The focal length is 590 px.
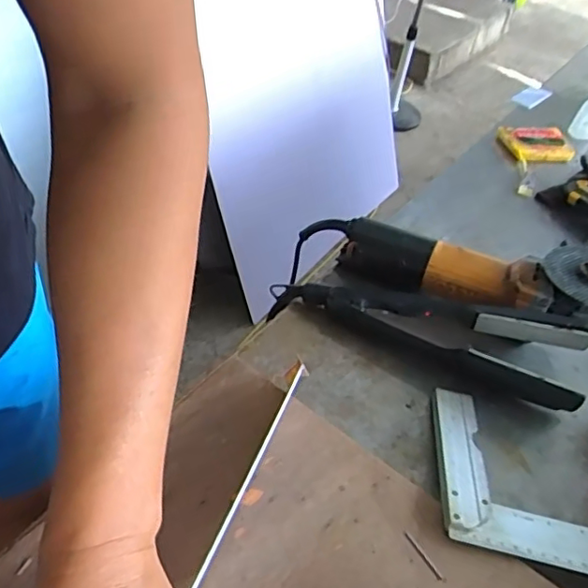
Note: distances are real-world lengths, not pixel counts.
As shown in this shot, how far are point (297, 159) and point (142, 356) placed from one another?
143.4 cm

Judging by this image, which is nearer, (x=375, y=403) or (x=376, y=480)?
(x=376, y=480)

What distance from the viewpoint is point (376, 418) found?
52.7 cm

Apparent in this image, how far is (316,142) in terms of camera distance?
1679mm

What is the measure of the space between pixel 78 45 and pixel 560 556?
0.452 meters

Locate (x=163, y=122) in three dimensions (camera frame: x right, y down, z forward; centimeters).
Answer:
(-6.5, -8.5, 29.0)

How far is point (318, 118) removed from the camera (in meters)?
1.691

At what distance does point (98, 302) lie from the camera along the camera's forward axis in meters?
0.296

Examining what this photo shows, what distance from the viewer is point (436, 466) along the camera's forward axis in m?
0.488

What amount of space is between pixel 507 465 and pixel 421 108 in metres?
2.059

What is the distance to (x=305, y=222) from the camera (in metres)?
1.634

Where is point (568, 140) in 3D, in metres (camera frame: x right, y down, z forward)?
(0.419, -0.235, 0.933)

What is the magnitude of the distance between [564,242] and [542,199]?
9.5 cm

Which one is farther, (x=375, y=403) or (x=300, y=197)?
(x=300, y=197)

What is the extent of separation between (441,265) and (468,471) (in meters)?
0.216

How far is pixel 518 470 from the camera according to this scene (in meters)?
0.510

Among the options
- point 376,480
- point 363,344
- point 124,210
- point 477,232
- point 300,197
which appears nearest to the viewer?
point 124,210

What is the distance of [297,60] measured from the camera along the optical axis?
170.0cm

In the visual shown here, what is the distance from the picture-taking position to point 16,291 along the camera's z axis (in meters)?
0.501

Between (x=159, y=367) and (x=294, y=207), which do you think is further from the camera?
(x=294, y=207)

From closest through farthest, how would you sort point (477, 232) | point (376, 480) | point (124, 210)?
1. point (124, 210)
2. point (376, 480)
3. point (477, 232)

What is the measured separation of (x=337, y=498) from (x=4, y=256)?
32.7cm

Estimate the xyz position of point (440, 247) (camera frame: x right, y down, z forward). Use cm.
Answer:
(14.8, -4.7, 61.0)
